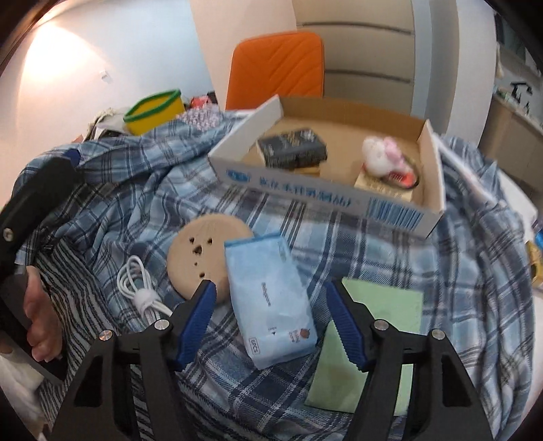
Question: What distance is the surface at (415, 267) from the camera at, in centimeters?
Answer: 13.9

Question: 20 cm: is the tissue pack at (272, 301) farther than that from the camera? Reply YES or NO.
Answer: NO

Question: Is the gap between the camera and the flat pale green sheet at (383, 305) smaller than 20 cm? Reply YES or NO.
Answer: YES

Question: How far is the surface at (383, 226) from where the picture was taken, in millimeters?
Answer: 170

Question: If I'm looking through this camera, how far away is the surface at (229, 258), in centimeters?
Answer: 12.6

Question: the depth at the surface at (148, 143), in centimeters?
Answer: 30.9

